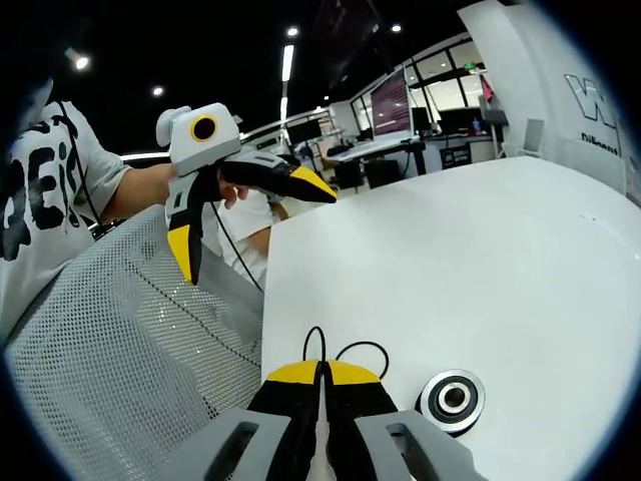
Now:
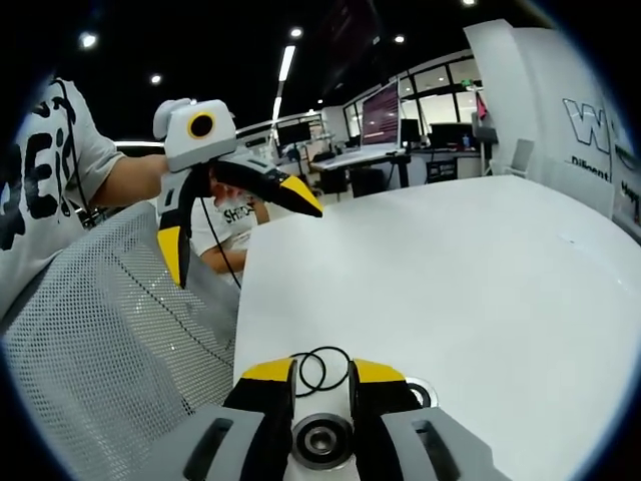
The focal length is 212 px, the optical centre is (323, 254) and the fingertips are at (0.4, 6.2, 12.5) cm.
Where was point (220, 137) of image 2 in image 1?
[224, 138]
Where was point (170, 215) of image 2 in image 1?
[180, 217]
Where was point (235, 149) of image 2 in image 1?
[241, 149]
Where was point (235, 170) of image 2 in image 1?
[243, 169]
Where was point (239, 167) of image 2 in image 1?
[247, 165]
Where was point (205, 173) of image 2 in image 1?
[213, 176]
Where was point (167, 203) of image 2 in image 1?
[176, 205]
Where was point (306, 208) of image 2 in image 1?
[319, 196]
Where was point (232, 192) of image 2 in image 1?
[243, 192]
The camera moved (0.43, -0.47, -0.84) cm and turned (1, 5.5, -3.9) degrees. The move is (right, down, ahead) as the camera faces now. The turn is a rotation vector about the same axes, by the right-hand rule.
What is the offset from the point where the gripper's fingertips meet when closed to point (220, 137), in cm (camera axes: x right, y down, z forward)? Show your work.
In image 1: (224, 138)
Lens distortion: too large to triangulate
Depth: about 17.7 cm
Right of the camera: about -10.6 cm
Down from the camera: about -12.1 cm
Offset = (right, down, depth) - fingertips = (-10.6, -12.1, 17.7) - (0.4, 6.2, 12.5) = (-11.0, -18.3, 5.2) cm
Would the fingertips close on that exact spot? no
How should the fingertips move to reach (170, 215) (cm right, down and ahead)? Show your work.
In image 1: (180, 217)
Lens distortion: too large to triangulate
Depth: about 13.4 cm
Right of the camera: about -12.1 cm
Down from the camera: about -3.0 cm
Offset = (right, down, depth) - fingertips = (-12.1, -3.0, 13.4) - (0.4, 6.2, 12.5) = (-12.5, -9.2, 0.9) cm
Would the fingertips close on that exact spot? no
